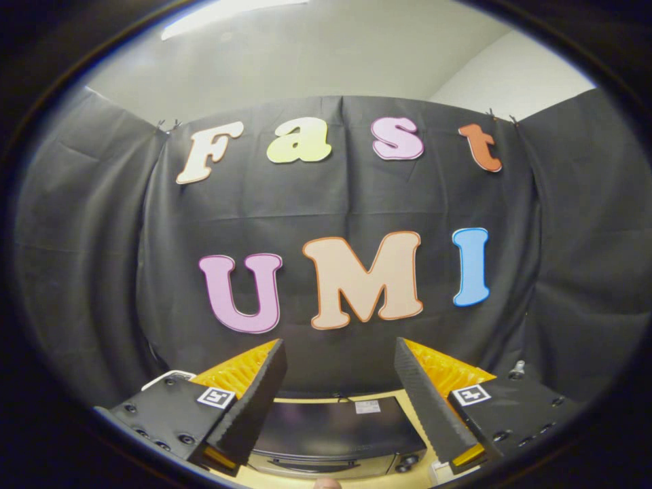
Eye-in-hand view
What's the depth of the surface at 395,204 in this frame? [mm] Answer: about 687 mm
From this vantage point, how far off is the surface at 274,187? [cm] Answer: about 70.3 cm
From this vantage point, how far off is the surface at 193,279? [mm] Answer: about 669 mm
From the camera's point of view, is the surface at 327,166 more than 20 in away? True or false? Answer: true
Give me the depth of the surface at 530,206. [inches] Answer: about 26.9 in
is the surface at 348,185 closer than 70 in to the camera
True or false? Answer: true
